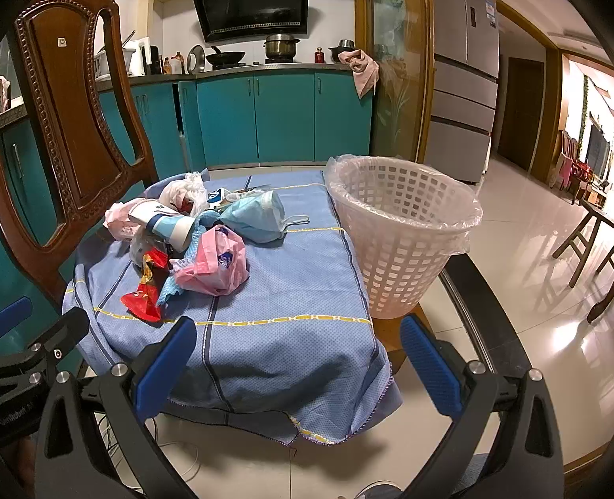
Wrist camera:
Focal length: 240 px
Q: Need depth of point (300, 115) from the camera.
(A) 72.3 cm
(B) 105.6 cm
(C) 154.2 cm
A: C
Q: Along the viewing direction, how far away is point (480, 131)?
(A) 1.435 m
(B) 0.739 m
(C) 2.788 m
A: A
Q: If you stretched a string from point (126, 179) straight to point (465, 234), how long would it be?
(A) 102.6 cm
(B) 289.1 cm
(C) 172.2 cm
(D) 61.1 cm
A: D
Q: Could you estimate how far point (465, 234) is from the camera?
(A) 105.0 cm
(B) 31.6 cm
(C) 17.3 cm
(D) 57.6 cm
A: B
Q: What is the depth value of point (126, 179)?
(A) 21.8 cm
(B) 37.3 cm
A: B
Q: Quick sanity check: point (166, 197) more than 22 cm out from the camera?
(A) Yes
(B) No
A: A
